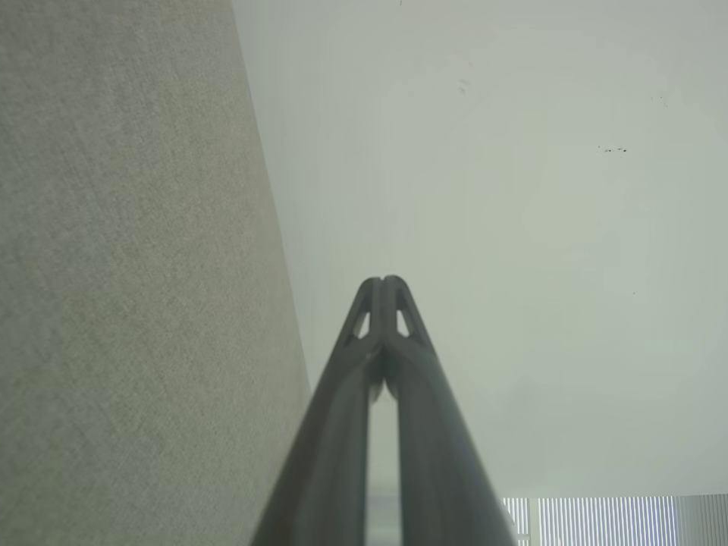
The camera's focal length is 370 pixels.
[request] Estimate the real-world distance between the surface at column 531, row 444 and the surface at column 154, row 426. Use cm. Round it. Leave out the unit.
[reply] 94
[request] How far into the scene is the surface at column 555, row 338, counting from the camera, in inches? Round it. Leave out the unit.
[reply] 31
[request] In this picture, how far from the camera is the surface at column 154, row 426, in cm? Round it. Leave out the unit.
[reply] 22
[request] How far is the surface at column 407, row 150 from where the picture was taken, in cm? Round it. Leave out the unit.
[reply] 59
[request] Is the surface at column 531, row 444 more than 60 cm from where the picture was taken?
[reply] Yes
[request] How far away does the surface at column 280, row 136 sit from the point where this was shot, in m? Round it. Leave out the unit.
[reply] 0.59
